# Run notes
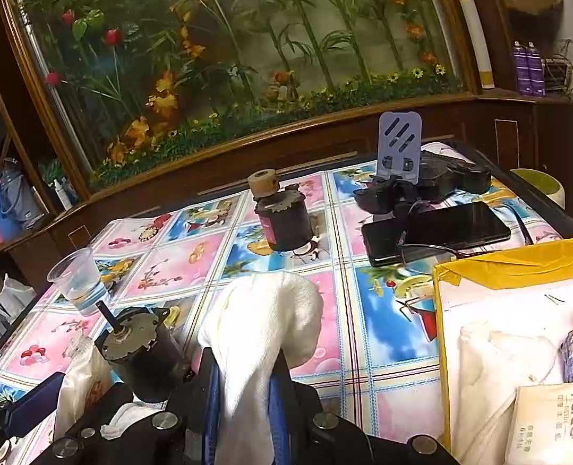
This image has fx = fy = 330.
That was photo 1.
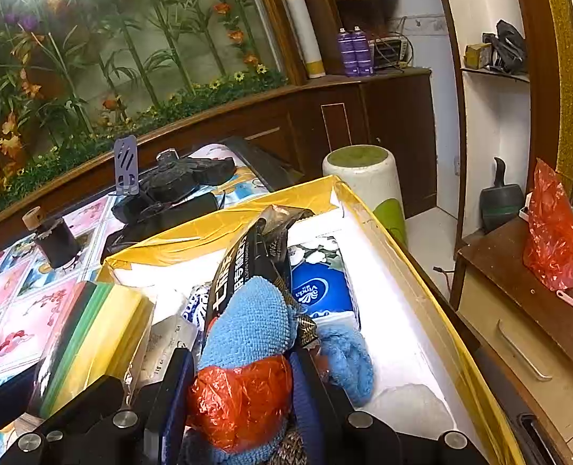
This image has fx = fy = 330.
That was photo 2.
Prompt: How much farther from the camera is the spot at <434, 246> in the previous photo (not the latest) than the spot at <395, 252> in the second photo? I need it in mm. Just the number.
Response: 108

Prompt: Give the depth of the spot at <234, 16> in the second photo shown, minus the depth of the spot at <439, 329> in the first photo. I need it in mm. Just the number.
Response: 1013

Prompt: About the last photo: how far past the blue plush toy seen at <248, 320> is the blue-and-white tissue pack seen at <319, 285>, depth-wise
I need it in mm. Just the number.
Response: 84

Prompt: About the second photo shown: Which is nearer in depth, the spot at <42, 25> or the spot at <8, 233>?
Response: spot at <42, 25>

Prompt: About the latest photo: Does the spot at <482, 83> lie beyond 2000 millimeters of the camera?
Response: no

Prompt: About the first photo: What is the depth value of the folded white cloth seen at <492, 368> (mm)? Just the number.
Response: 154

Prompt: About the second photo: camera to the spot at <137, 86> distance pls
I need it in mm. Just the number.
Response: 1186

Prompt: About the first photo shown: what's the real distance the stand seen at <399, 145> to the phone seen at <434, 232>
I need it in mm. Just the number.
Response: 108

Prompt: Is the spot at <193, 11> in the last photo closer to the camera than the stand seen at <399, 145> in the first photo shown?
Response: no

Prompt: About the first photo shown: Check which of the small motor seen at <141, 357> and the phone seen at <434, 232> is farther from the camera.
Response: phone

